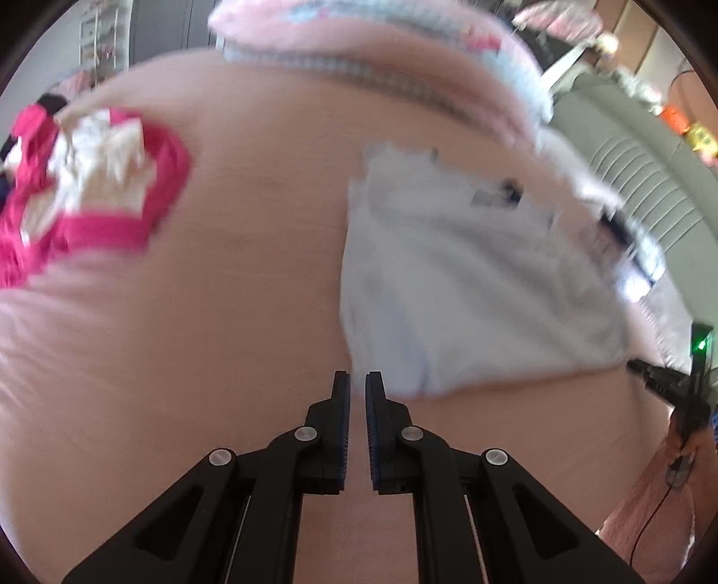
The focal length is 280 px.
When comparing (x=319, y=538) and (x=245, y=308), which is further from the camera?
(x=245, y=308)

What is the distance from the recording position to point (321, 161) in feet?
0.878

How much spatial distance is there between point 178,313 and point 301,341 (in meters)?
0.078

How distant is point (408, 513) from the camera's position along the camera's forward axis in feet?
0.377

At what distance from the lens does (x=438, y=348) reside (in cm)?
16.3

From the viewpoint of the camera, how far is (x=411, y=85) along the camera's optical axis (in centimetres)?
51.6

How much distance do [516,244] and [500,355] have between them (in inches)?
5.18

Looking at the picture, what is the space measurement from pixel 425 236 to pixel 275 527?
21.1cm

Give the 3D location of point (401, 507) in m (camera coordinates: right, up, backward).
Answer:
(0.025, -0.105, -0.116)

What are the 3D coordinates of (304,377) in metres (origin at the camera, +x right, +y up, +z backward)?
(-0.028, -0.038, -0.146)

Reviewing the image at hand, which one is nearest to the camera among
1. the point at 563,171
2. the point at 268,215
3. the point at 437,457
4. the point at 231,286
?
the point at 437,457

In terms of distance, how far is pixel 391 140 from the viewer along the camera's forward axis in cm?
35.0

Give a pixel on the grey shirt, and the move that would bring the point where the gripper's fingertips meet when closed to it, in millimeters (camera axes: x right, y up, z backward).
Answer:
(471, 288), offset (90, 50, -69)

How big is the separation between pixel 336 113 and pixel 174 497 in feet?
1.578

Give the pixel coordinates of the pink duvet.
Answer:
(404,59)

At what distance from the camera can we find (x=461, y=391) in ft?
0.519

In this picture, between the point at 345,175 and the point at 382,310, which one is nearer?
the point at 382,310

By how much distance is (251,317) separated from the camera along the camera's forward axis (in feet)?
0.511

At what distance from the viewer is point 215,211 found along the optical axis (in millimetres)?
192
